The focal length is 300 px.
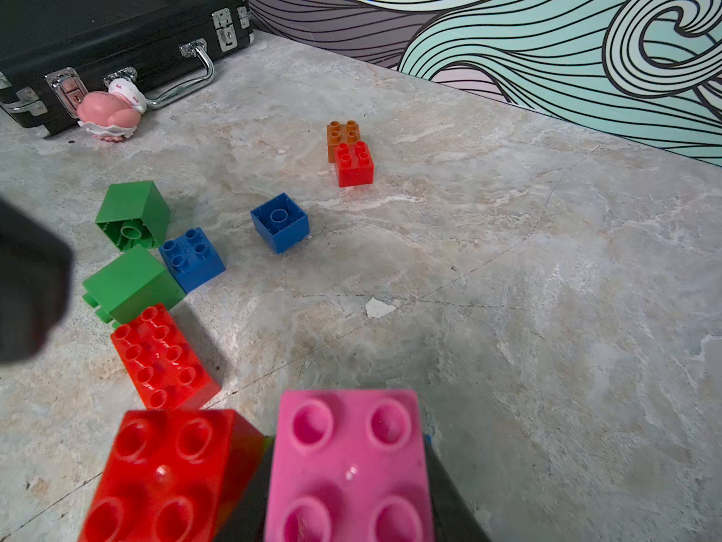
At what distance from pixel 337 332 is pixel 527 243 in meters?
0.171

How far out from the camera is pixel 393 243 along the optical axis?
24.5cm

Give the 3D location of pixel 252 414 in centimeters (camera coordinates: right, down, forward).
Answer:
(-6.1, 7.4, 16.7)

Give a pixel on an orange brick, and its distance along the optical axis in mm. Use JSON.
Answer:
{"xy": [342, 133], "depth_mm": 300}

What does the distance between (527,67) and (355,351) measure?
1.310 feet

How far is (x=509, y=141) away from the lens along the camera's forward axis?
33.7cm

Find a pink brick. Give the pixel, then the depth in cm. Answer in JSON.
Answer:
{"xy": [349, 464], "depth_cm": 6.1}

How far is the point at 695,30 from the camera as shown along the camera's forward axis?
12.25 inches

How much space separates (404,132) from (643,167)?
24.6 cm

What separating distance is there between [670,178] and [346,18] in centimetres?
43.6

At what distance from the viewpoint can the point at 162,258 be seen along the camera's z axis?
20.4 centimetres

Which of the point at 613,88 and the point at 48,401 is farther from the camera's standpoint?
the point at 613,88

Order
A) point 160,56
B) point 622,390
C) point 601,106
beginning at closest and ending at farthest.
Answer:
point 622,390, point 160,56, point 601,106

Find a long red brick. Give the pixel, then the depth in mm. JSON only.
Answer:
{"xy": [160, 357], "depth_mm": 169}

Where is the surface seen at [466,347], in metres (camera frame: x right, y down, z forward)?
(0.068, 0.046, 0.203)

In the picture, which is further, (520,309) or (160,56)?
(160,56)

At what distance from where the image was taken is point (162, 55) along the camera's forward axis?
350 millimetres

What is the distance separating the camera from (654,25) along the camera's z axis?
321mm

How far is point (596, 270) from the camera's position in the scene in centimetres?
24.8

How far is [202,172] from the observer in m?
0.273
